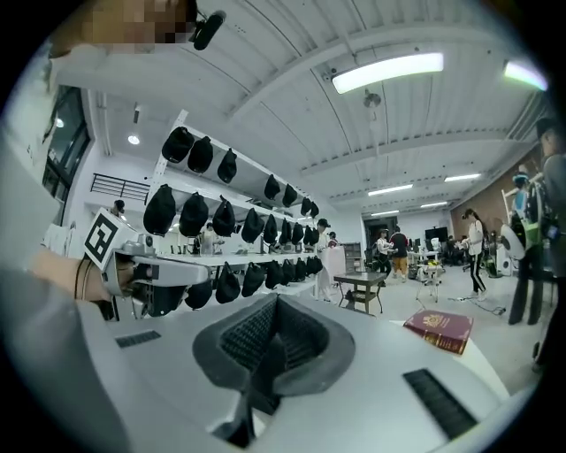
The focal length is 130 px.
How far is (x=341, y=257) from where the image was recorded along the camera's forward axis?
89.36 inches

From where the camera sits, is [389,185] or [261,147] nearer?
[261,147]

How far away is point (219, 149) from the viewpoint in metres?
0.905

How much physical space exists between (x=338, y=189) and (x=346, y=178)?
2.370 ft

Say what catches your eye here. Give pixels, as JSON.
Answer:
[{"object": "maroon booklet", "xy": [440, 329]}]

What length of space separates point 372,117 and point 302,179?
2.133 meters

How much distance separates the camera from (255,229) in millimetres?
972

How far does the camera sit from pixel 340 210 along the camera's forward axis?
517.3cm

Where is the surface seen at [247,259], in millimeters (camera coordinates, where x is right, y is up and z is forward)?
(-259, -243, 984)

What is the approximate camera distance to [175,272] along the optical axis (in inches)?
5.50

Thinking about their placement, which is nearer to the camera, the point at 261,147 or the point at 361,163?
the point at 261,147

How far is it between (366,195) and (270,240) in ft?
13.306

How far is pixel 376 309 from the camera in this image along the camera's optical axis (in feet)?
5.835

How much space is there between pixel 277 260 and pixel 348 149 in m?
2.472

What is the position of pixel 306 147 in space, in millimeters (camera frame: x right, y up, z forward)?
(474, 1514, 2261)

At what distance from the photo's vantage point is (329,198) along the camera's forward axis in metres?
4.571

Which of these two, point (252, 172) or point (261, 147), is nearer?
point (252, 172)

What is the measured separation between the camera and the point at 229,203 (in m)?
0.881
